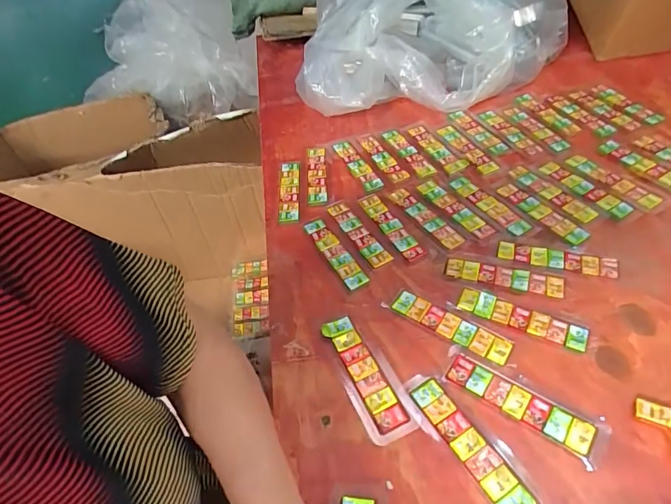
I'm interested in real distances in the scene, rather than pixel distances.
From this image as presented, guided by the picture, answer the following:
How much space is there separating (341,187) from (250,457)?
38.6cm

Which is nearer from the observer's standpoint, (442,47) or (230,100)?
(442,47)

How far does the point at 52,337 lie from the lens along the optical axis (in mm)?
220

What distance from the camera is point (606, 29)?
71.6cm

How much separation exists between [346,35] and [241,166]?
0.287 meters

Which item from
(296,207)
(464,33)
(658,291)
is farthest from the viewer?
(464,33)

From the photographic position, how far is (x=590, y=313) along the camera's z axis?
1.394 feet

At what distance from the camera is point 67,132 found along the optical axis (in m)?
1.653

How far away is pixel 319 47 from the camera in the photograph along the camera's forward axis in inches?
26.94

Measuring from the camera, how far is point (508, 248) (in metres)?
0.483

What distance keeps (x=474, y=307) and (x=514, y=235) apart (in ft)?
0.388

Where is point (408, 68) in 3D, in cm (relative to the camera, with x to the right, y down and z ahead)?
(11.8, -29.8, 69.7)

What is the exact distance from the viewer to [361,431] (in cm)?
37.2

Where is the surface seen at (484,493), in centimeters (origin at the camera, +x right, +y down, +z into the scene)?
(11.4, 18.4, 32.9)

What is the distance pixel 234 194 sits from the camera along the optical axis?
819 mm

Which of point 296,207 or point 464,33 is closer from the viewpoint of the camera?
point 296,207

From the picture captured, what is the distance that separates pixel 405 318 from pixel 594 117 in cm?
45.2

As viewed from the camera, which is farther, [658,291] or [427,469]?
[658,291]

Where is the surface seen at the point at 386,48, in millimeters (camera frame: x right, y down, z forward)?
(85, -339, 718)

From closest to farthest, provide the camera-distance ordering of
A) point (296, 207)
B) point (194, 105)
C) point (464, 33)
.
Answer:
point (296, 207), point (464, 33), point (194, 105)

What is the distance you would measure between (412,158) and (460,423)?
1.208ft

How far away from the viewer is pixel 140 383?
0.919 feet

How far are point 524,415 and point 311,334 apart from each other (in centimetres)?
20.7
